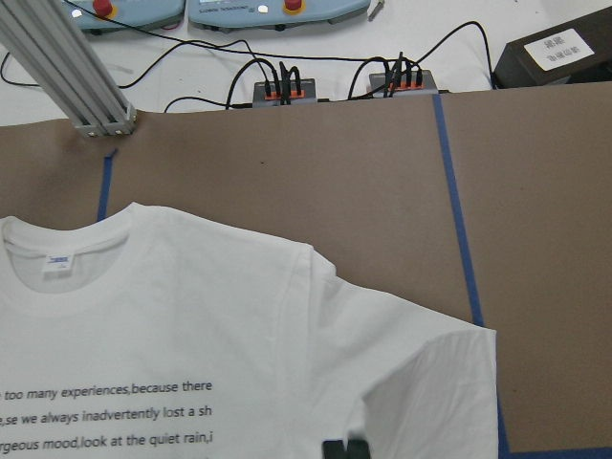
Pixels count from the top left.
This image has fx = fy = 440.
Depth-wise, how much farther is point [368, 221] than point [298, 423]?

The distance from the camera to point [368, 221] minus the distance to point [298, 423] comes out to 3.4 inches.

